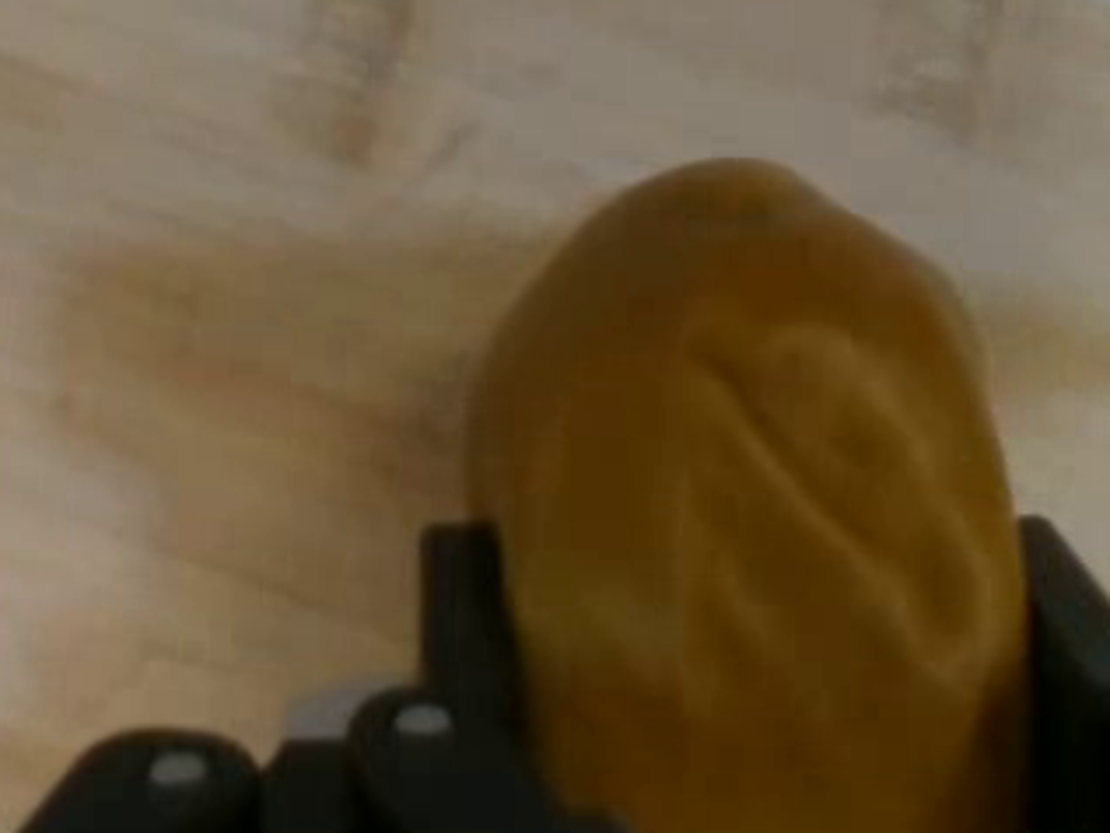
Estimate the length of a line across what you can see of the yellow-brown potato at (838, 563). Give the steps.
Real size: about 3.9 cm
Opposite edges: (521, 636), (1016, 523)
Size in the image = sqrt((1016 - 521)^2 + (636 - 523)^2) = 508 px
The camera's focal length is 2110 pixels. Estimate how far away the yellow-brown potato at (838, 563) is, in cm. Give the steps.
Distance from the camera = focal length * real size / size in the image = 2110 * 3.9 / 508 = 16.2 cm
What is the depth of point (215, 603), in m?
0.257
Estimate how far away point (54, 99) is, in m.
0.266
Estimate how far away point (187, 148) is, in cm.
26.4
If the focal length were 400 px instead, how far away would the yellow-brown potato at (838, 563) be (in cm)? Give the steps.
Distance from the camera = focal length * real size / size in the image = 400 * 3.9 / 508 = 3.1 cm
